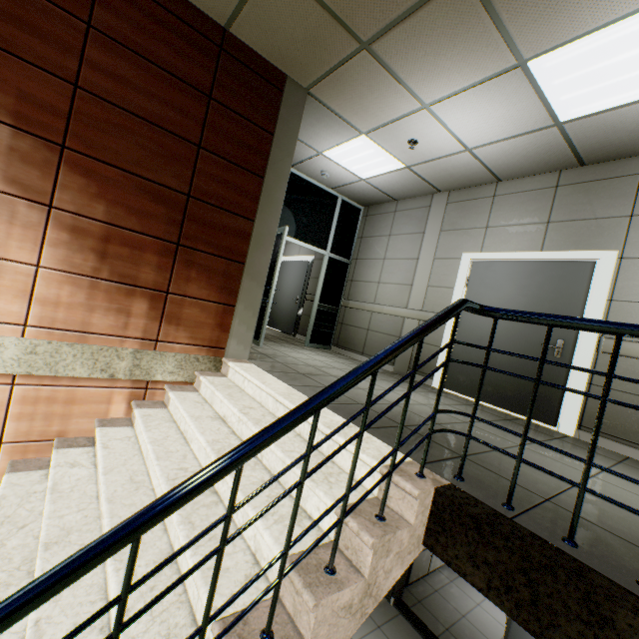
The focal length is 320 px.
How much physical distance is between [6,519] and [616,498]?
3.97 meters

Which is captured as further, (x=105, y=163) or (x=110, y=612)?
(x=105, y=163)

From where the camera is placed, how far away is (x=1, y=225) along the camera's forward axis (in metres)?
2.47

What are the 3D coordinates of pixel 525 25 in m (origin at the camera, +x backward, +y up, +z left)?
(-2.50, 2.30, -1.61)

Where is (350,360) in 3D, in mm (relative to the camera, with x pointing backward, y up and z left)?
(-6051, -785, -596)

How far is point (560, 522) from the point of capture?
155 cm

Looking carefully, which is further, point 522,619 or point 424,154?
point 424,154

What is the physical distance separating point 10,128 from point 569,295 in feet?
18.8

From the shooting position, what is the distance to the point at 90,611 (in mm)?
1505

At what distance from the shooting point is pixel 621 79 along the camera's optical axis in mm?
2766

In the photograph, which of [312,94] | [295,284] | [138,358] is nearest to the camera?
[138,358]

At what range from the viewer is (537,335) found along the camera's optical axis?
412cm

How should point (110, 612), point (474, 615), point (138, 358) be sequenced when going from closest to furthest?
1. point (110, 612)
2. point (138, 358)
3. point (474, 615)

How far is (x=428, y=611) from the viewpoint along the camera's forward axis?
509 centimetres

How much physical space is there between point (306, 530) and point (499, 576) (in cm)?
85

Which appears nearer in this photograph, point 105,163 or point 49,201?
point 49,201

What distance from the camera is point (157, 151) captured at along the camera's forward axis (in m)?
3.01

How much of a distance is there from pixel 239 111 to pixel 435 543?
404 centimetres

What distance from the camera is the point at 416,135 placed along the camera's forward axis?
4.17 meters

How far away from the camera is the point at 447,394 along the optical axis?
464 centimetres

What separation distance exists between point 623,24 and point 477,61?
0.99m

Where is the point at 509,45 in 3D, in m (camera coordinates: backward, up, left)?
(-2.71, 2.32, -1.61)

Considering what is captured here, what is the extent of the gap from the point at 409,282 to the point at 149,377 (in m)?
4.46
